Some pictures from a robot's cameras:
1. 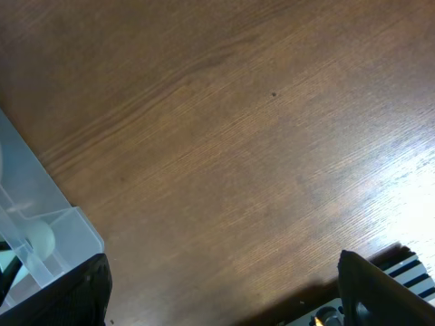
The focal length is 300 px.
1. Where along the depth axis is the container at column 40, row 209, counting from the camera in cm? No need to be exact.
Approx. 40 cm
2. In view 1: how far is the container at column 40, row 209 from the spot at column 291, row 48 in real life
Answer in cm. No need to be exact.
Approx. 39 cm
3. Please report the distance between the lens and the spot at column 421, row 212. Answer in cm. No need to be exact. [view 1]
Approx. 36 cm
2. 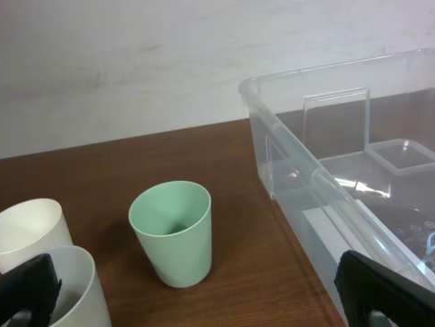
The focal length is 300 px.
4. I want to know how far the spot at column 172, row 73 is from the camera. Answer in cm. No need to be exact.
Approx. 58 cm
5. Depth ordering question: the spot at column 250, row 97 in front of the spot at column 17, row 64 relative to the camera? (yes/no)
Yes
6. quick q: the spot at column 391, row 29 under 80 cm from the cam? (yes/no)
Yes
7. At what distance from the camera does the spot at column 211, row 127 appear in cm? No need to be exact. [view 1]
Approx. 37 cm
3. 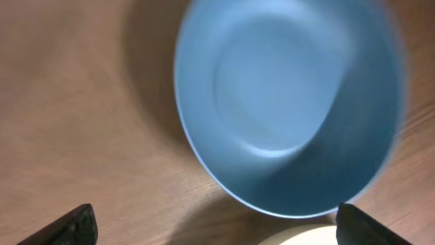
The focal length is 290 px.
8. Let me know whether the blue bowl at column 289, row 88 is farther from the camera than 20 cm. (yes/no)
Yes
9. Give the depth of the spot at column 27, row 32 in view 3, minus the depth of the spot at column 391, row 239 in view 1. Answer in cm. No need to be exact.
-16 cm
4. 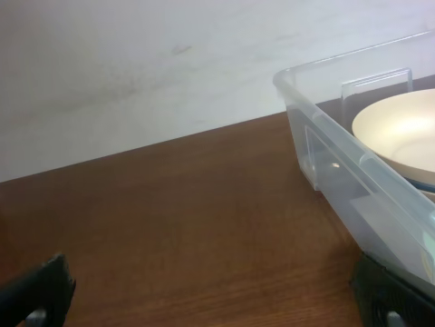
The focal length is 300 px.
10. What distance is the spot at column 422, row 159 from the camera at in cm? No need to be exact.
Approx. 34 cm
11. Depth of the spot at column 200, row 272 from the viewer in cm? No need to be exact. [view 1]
Approx. 39 cm
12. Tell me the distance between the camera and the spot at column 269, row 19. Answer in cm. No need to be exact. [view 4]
Approx. 54 cm
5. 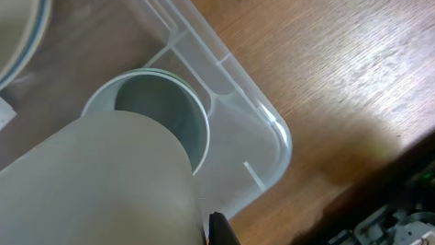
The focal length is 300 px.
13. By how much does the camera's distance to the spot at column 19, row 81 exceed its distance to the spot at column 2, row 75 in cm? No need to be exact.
Approx. 7 cm
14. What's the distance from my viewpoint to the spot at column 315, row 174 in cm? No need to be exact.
Approx. 34 cm
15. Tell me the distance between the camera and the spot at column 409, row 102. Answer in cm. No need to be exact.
Approx. 33 cm
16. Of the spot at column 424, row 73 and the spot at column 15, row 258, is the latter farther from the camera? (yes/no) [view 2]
No
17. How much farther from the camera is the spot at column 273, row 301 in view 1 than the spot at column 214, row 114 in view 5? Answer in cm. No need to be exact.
9 cm
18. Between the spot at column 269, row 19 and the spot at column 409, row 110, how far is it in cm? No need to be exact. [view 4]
Approx. 30 cm
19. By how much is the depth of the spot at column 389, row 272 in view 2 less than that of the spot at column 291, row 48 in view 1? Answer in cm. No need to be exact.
27 cm
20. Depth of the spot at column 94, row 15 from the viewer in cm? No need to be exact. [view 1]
Approx. 37 cm
